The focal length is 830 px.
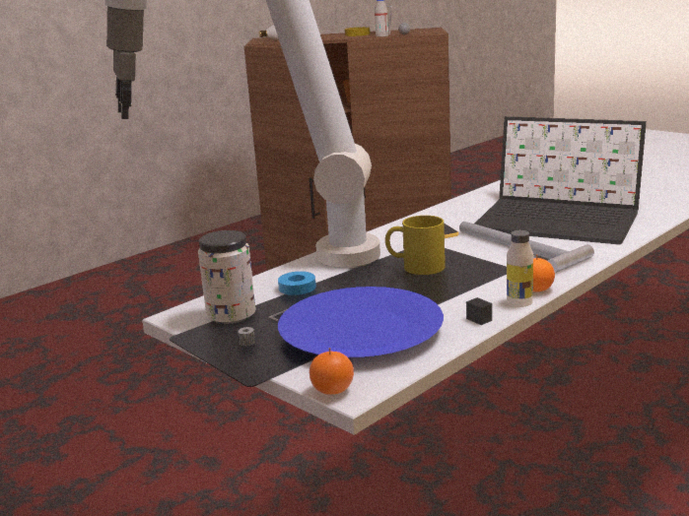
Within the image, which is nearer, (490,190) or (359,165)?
(359,165)

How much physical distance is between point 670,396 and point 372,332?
1.49 meters

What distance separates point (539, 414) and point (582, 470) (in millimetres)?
286

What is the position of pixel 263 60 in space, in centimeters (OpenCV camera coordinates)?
(-28.0, -68.6, 288.0)

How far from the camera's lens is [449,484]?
213.0 cm

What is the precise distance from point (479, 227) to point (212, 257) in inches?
24.40

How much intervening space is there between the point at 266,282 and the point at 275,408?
1.05 m

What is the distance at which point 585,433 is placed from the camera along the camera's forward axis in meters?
2.31

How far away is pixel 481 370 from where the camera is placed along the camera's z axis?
268.0 centimetres

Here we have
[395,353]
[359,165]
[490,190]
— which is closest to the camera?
[395,353]

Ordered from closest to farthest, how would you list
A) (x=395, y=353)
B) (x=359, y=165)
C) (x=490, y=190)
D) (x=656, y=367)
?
(x=395, y=353) < (x=359, y=165) < (x=490, y=190) < (x=656, y=367)

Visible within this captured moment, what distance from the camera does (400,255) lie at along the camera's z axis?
1.60 meters

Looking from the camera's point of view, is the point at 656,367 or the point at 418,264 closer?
the point at 418,264

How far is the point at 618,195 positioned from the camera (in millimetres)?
1830

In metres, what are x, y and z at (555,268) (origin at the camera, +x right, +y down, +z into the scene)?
(0.390, 0.019, 1.526)

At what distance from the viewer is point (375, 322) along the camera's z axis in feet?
4.49

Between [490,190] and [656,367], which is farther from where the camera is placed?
[656,367]

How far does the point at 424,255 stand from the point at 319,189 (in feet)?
0.77

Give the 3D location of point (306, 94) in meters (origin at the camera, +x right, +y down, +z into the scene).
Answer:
(-0.071, -0.304, 1.535)

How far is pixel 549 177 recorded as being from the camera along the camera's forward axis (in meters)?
1.89

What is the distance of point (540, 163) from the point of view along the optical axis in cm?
189.9

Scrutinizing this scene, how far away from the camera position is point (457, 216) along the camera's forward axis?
1888 millimetres

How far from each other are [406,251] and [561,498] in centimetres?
88.0
